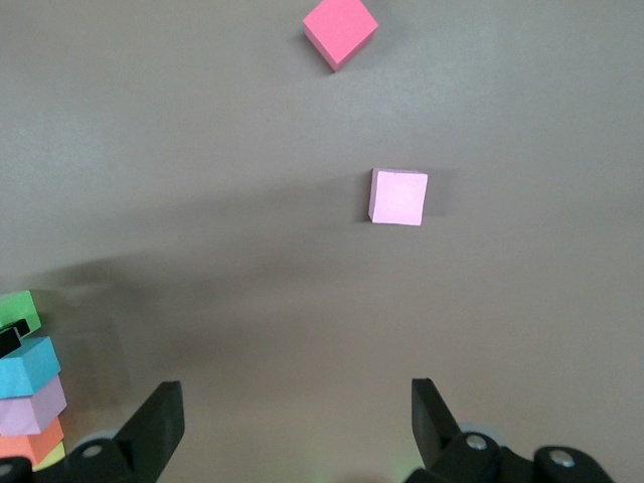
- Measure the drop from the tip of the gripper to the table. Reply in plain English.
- I'd estimate 382 mm.
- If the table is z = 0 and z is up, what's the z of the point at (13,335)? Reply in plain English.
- It's 59 mm up.
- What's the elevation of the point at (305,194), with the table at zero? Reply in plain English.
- It's 0 mm up.
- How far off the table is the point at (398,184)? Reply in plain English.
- Its height is 59 mm.
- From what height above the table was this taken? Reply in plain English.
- The camera is at 523 mm.
